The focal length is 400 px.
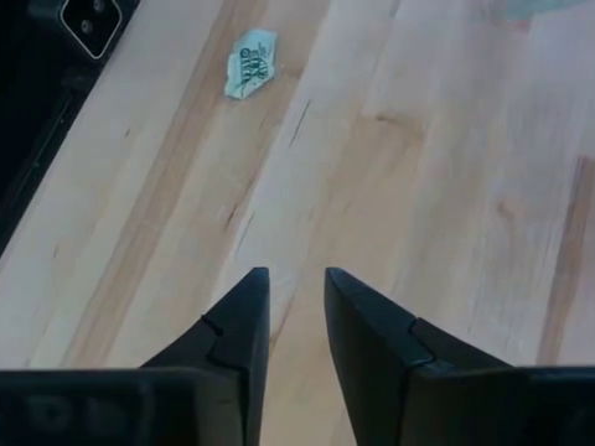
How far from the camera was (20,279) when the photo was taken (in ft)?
0.793

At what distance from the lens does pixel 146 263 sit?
0.242 meters

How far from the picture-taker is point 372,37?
279 mm

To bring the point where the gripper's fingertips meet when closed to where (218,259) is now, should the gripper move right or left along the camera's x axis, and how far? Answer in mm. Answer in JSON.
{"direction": "left", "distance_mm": 50}

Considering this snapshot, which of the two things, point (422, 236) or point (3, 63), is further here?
point (3, 63)

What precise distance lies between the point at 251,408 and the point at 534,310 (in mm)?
208

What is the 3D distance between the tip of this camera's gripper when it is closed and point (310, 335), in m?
0.126

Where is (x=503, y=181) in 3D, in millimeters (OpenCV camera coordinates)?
(122, -25, 248)

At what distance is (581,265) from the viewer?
9.20 inches

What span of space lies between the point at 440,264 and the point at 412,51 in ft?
0.471

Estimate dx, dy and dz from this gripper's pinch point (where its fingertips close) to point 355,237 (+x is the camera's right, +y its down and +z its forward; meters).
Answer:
(0.031, -0.009, 0.132)

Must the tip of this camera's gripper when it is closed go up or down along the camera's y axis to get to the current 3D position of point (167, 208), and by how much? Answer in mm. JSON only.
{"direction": "up", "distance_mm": 27}

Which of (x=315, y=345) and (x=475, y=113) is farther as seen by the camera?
(x=475, y=113)

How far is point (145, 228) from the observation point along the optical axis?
9.76 inches

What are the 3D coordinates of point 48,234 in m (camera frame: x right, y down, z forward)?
(-0.161, 0.008, 0.249)

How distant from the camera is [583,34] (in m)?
0.274

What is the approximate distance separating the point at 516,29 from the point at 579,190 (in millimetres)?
116

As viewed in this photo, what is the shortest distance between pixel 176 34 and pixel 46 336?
222 mm

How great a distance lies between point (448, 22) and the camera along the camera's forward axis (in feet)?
0.919

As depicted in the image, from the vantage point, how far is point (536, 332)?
225mm

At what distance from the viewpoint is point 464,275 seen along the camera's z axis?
0.234m

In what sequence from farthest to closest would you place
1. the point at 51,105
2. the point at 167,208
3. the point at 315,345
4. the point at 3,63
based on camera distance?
1. the point at 3,63
2. the point at 51,105
3. the point at 167,208
4. the point at 315,345

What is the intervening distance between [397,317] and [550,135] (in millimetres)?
234

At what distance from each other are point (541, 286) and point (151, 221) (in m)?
0.229

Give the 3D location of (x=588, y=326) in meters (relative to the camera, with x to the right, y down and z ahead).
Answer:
(0.153, 0.055, 0.225)

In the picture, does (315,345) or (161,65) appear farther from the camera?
(161,65)

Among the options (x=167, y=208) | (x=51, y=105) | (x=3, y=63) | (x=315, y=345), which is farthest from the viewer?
(x=3, y=63)
